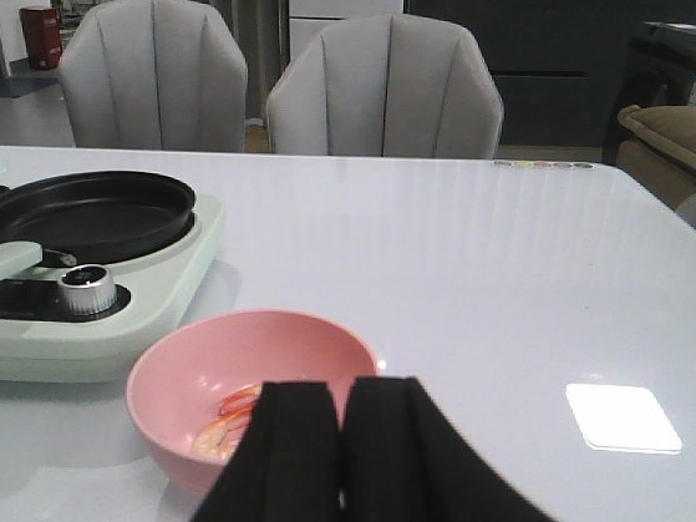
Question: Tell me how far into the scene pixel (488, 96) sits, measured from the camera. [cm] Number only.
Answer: 120.3

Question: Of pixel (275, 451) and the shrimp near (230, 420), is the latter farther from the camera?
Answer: yes

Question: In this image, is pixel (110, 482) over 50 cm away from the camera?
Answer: no

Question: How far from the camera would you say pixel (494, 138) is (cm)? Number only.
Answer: 121.1

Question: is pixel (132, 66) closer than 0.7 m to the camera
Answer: no

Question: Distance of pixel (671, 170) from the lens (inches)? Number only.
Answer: 55.8

